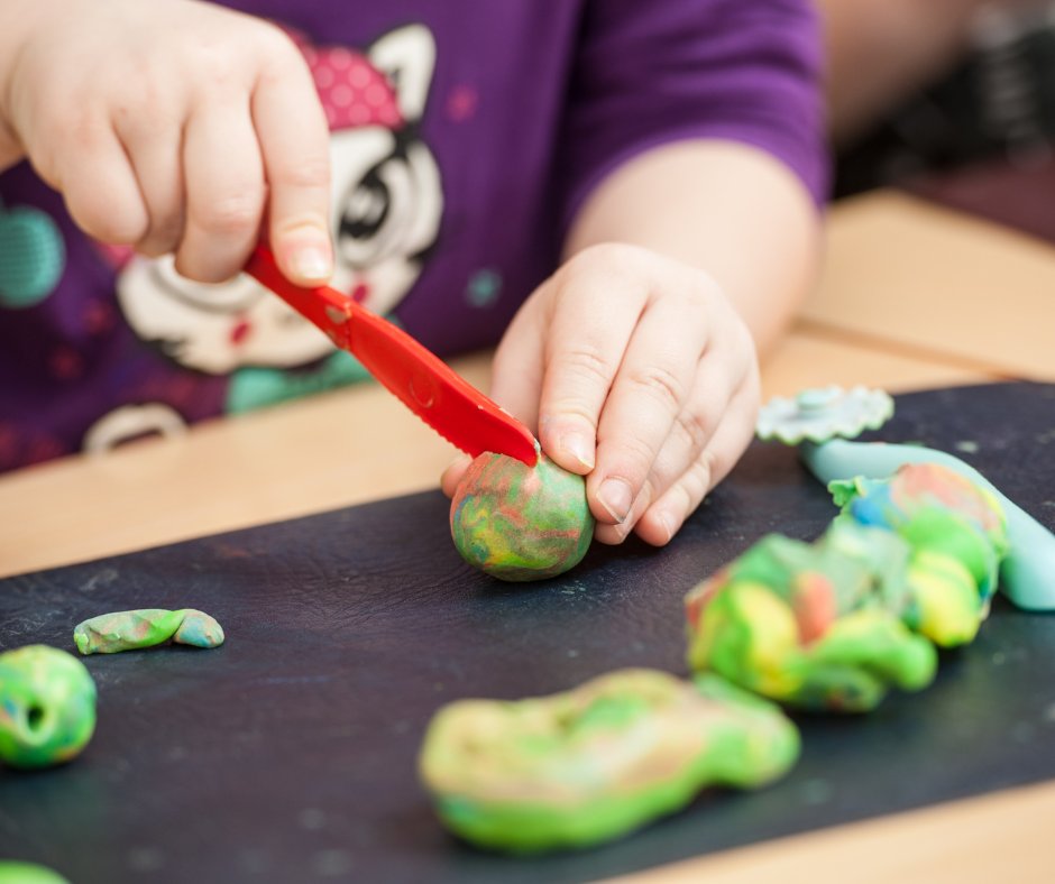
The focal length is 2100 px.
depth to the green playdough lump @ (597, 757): 414 millimetres
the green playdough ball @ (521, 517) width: 36 millimetres
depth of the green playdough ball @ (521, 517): 517 millimetres
